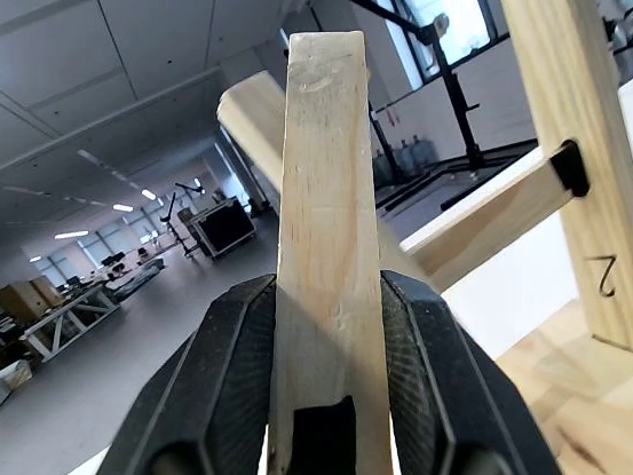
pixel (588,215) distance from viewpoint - 195 millimeters
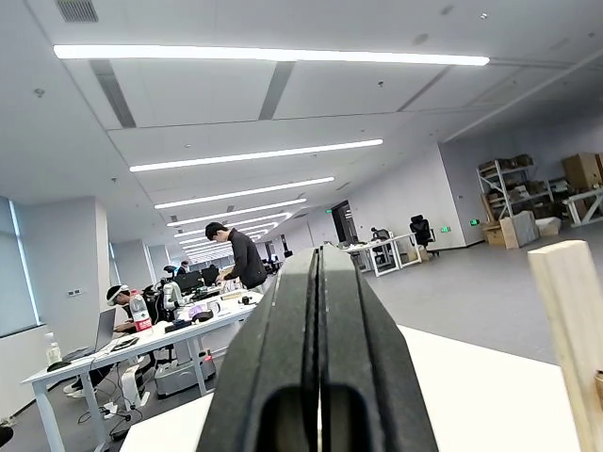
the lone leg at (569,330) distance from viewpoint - 186 millimeters
